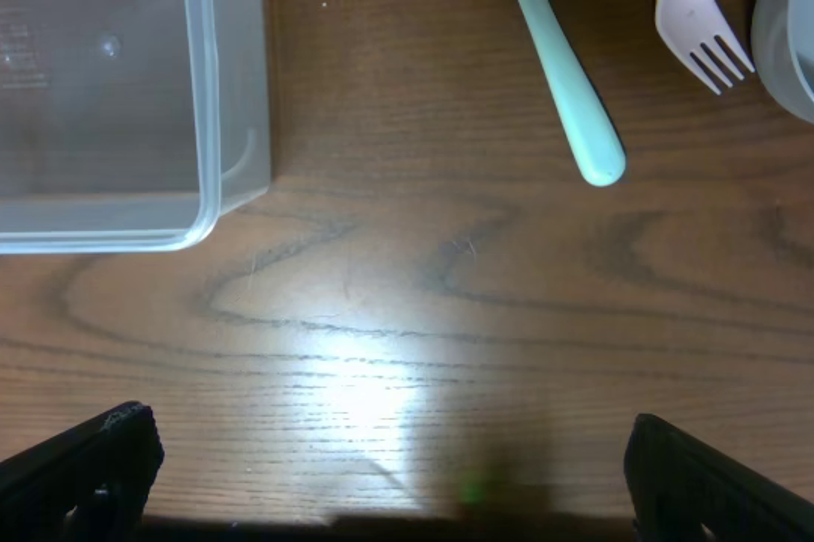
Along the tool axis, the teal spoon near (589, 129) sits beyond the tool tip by 17.4 cm.
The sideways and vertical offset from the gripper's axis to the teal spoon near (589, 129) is 9.9 cm right and 3.5 cm up.
